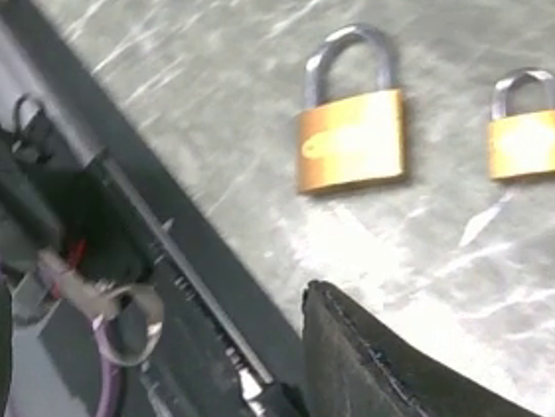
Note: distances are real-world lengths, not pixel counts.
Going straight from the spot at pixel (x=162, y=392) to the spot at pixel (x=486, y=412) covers 17 in.
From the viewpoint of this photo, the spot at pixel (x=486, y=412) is 3 in away.
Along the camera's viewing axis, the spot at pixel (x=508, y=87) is 17 in out.
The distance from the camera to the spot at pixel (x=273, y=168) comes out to 20 in.
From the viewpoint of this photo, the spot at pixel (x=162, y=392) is 20 in away.
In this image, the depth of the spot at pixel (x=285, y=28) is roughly 20 in.
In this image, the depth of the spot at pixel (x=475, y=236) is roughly 16 in.
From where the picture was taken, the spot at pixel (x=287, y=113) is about 20 in away.
